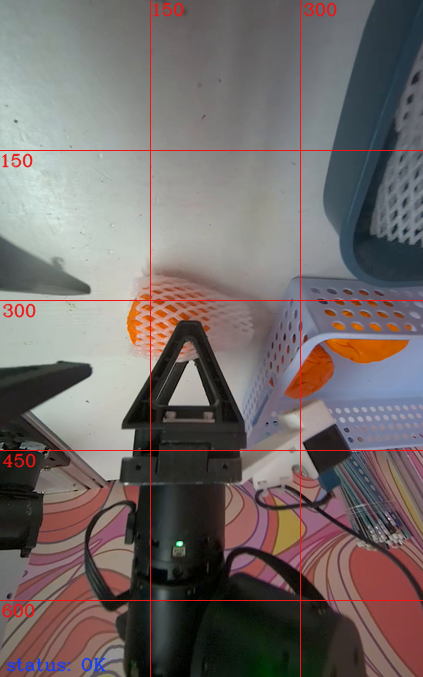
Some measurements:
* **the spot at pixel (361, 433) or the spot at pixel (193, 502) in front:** The spot at pixel (193, 502)
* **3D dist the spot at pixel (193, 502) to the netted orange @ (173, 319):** 120 millimeters
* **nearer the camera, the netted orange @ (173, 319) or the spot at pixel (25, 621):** The netted orange @ (173, 319)
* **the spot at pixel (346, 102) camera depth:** 135 millimeters
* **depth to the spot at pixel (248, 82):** 134 millimeters
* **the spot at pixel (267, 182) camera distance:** 172 millimeters
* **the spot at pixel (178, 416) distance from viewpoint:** 164 millimeters
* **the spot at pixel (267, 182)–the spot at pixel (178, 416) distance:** 164 millimeters
